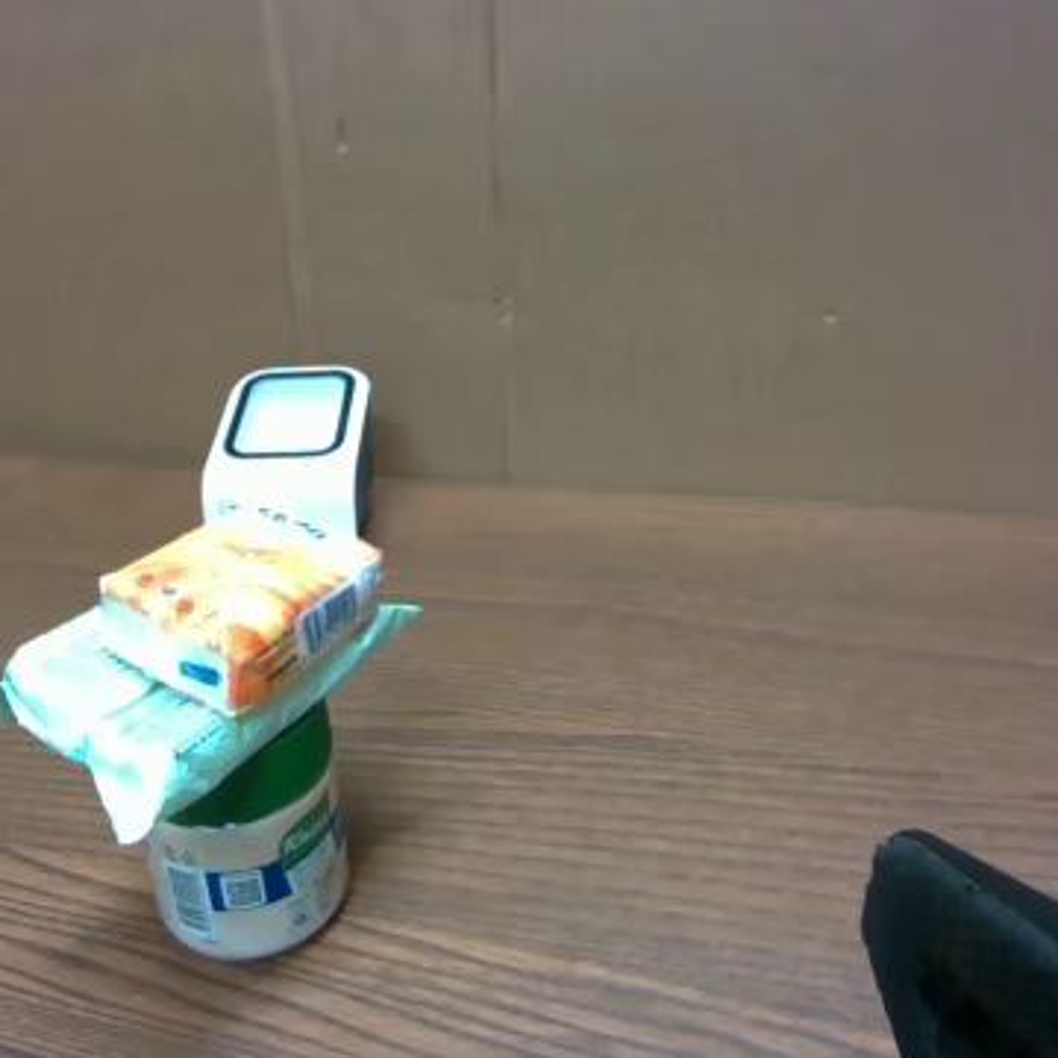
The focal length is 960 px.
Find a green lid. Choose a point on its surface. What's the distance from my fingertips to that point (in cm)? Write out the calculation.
Where the fingertips would meet: pixel (413, 875), depth ≈ 9.5 cm
Green lid: pixel (283, 768), depth ≈ 28.9 cm
Forward = object depth − fingertip depth = 28.9 − 9.5 = 19.4 cm
Right of the fingertips ≈ -4.0 cm
Down from the fingertips ≈ 3.9 cm
Distance = √(forward² + right² + down²) = √(19.4² + (-4.0)² + 3.9²) = 20.2 cm
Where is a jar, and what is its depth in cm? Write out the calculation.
Position in the image: (251, 847)
Opposite edges: (171, 927), (336, 804)
Apparent size = √((336 − 171)² + (927 − 804)²) = 206 px
Actual size ≈ 6.7 cm
Depth = focal length × actual size ÷ apparent size = 960 × 6.7 ÷ 206 = 31.2 cm
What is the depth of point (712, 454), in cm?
60.3
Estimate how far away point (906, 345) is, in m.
0.538
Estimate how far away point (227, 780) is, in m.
0.279
